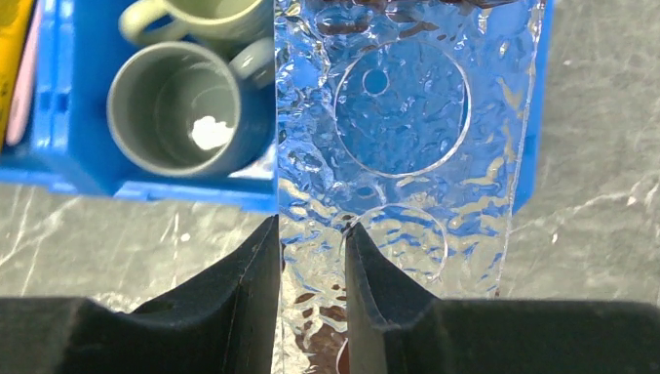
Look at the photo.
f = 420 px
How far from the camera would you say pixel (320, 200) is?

13.3 cm

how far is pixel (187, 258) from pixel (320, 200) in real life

28.7 cm

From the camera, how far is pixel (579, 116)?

36.6 cm

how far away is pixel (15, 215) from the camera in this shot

38.3 cm

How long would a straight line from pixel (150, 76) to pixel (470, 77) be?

26.5 cm

